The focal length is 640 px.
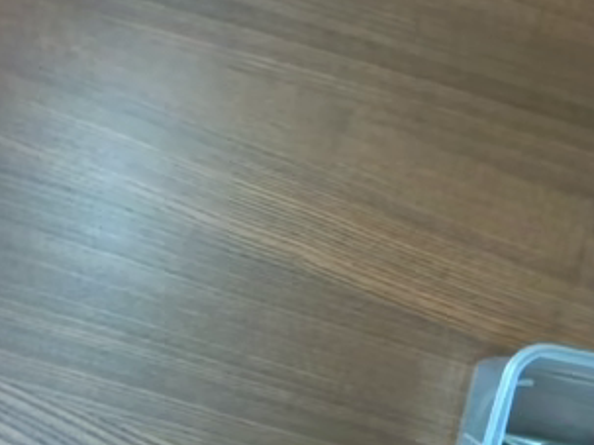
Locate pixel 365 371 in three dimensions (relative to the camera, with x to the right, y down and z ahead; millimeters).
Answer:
(40, 87, 364)

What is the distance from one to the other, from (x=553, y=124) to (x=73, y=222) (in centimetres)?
29.4

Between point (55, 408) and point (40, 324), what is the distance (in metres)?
0.049

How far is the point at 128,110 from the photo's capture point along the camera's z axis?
393 mm

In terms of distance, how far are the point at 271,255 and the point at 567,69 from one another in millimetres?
218

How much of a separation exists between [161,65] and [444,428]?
10.74 inches

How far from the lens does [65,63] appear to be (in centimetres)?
39.9

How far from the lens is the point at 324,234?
1.239ft

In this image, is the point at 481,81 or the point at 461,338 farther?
the point at 481,81

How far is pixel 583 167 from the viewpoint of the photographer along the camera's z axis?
38.0 centimetres

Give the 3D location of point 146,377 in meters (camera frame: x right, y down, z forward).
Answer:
(-0.085, 0.089, 0.366)

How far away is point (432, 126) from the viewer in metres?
0.387

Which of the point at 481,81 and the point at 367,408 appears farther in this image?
the point at 481,81

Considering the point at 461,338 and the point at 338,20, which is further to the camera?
the point at 338,20

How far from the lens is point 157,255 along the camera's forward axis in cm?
37.8

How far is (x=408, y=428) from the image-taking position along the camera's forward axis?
1.172 ft

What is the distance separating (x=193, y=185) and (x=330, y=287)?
0.101m

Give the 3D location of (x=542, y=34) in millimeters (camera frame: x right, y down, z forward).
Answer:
(154, -118, 395)

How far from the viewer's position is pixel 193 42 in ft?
1.311

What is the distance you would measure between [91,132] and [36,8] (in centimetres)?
8.4

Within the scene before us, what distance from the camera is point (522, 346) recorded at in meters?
0.364
